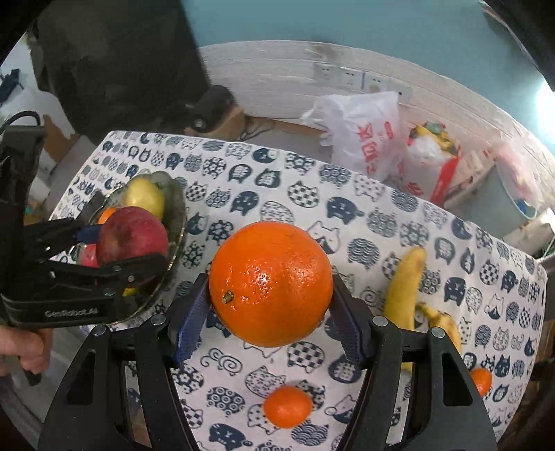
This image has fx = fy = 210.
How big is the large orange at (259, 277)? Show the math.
Real span ≈ 5.8 cm
Endpoints: (215, 254), (325, 313)
Span in the image = sqrt((325 - 215)^2 + (313 - 254)^2) = 125 px
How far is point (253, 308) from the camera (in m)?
0.08
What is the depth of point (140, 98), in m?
0.57
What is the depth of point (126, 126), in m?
0.58
